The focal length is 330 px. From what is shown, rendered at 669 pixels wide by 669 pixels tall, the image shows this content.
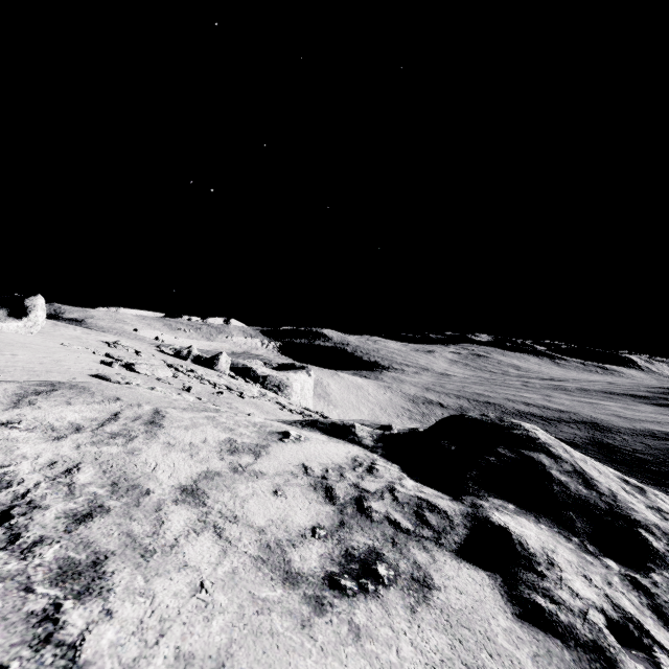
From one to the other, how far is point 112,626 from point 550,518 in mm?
7577

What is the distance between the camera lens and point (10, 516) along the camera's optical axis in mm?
3994

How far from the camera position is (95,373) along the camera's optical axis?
15.3m

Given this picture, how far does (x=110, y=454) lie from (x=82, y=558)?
8.37 feet

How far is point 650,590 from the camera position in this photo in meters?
5.48

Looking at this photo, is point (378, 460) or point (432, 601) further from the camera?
point (378, 460)

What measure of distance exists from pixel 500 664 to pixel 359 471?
156 inches

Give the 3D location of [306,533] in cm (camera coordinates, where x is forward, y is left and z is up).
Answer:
(513, 43, -306)

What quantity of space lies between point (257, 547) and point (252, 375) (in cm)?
4434

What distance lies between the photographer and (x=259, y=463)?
22.7ft

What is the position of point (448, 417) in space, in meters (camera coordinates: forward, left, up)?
(11.80, -4.04, -2.93)

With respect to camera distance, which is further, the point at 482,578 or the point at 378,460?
the point at 378,460

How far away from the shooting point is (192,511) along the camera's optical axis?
495 centimetres

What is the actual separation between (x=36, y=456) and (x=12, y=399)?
3.04m

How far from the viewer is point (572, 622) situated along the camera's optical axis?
4484 millimetres

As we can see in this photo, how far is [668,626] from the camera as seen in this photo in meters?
4.98

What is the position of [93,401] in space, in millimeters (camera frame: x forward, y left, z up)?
(8117, 5847, -1636)

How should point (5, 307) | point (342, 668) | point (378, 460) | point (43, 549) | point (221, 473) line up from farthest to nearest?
point (5, 307) → point (378, 460) → point (221, 473) → point (43, 549) → point (342, 668)

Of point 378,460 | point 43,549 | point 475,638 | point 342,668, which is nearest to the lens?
point 342,668

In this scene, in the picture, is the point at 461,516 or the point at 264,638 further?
the point at 461,516

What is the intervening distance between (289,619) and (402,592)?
5.35 feet

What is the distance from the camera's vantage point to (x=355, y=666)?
3.31m

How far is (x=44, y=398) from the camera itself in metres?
7.68
